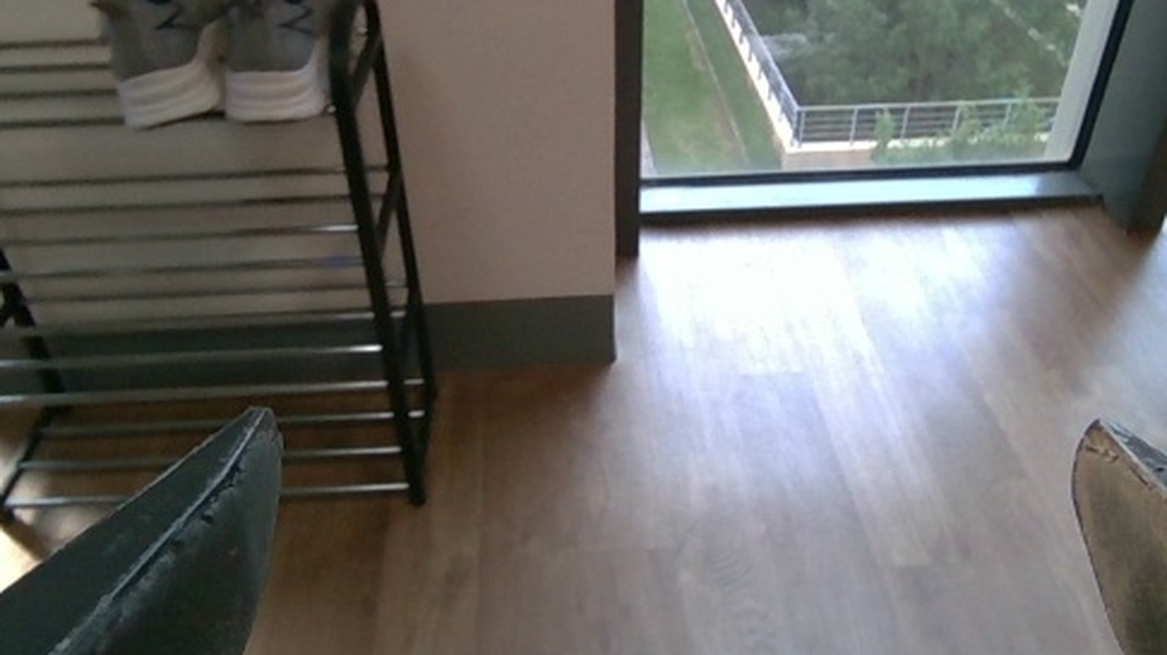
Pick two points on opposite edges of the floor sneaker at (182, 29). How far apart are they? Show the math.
Physical size ≈ 10.2 cm
Endpoints: (112, 48), (228, 18)
Apparent size = √((228 − 112)² + (48 − 18)²) = 120 px
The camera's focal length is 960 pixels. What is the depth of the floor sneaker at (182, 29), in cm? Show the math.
Depth = focal length × physical size / apparent size = 960 × 10.2 / 120 = 81.6 cm
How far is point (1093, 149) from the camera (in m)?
1.618
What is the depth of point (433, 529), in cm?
101.0
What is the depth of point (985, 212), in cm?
156.4
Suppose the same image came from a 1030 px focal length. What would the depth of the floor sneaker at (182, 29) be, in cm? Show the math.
Depth = focal length × physical size / apparent size = 1030 × 10.2 / 120 = 87.5 cm
